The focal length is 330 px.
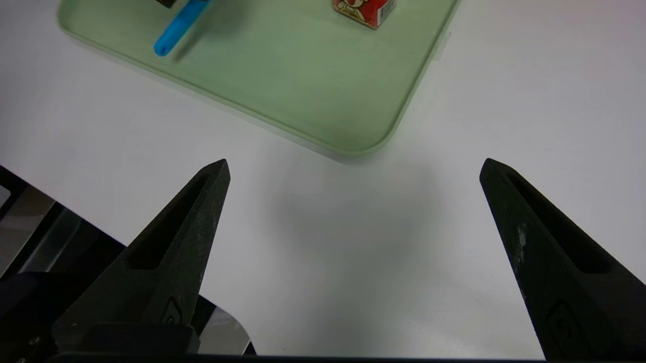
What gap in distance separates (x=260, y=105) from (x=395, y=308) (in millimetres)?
194

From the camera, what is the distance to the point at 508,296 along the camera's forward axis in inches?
8.48

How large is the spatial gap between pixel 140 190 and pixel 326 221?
0.165m

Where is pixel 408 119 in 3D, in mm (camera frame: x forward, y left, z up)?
(260, -66, 51)

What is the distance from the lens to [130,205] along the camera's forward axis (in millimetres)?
279

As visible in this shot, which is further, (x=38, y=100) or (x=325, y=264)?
(x=38, y=100)

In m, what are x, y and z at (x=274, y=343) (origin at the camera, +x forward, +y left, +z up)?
(0.231, 0.036, -0.113)

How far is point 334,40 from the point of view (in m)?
0.288

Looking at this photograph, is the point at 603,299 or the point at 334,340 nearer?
the point at 603,299

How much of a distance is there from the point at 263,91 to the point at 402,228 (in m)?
0.164

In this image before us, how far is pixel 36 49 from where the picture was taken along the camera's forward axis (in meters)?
0.348

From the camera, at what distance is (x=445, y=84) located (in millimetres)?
262

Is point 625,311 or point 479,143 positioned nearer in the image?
point 625,311

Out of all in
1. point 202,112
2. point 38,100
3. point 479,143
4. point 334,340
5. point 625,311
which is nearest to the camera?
point 625,311

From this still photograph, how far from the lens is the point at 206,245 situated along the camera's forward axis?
0.096 meters

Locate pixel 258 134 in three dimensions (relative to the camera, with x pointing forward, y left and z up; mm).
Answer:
(277, 57, 42)

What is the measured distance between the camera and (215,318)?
263 mm

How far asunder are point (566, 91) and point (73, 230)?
0.540 metres

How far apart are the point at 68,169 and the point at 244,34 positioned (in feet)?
0.673

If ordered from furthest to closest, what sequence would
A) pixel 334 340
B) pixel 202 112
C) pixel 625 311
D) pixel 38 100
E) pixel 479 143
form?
pixel 38 100, pixel 202 112, pixel 479 143, pixel 334 340, pixel 625 311

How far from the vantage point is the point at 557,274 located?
0.074 m

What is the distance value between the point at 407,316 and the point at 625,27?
0.908 ft

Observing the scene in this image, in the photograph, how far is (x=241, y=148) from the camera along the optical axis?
0.905 feet
